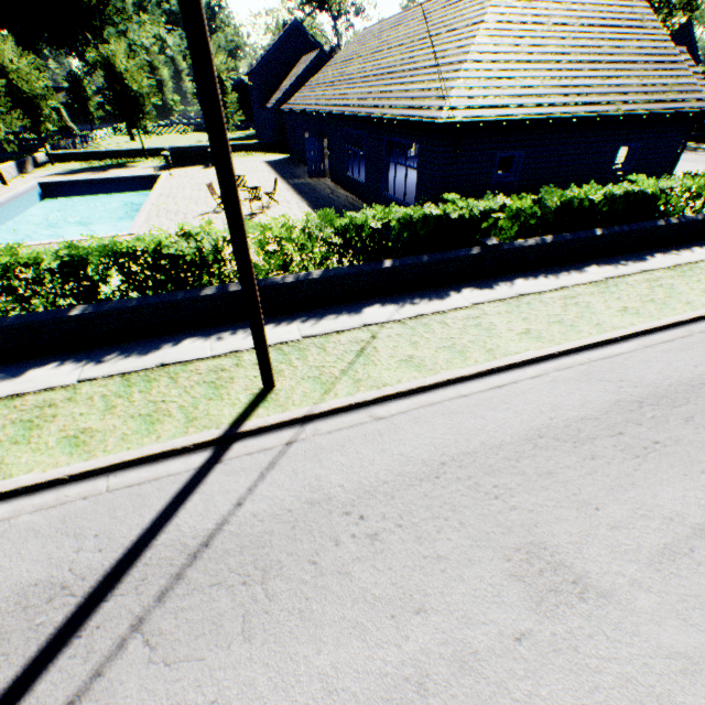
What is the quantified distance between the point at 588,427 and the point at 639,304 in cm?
467

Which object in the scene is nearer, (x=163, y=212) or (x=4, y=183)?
(x=163, y=212)

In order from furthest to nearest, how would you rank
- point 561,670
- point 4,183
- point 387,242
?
point 4,183
point 387,242
point 561,670

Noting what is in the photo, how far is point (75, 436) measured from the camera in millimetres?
5141

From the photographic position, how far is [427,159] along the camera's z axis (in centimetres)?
1093

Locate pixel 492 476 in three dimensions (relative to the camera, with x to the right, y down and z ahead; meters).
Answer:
(1.83, 1.62, 4.60)

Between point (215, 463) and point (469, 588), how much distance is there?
345 centimetres

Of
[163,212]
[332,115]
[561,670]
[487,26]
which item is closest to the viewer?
[561,670]

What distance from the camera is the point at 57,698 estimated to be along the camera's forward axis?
2.95m

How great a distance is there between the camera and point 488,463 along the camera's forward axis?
4766mm

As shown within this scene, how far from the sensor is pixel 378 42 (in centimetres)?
1928

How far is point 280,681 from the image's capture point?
3.01 meters

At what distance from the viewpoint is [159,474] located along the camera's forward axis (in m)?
4.73

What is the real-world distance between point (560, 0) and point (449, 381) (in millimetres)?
15558

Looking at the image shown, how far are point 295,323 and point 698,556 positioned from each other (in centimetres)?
687

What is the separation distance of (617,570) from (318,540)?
3.15m

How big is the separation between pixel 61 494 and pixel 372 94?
17049 millimetres

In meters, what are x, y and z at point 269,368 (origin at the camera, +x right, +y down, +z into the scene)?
(-1.33, 0.26, 5.65)

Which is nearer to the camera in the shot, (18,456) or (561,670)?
(561,670)

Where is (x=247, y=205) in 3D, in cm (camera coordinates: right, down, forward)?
(-500, -699, 1677)

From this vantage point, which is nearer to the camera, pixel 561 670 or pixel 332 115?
pixel 561 670

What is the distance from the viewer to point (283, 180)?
21.9 m

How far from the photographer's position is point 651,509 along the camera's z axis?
4.18 meters
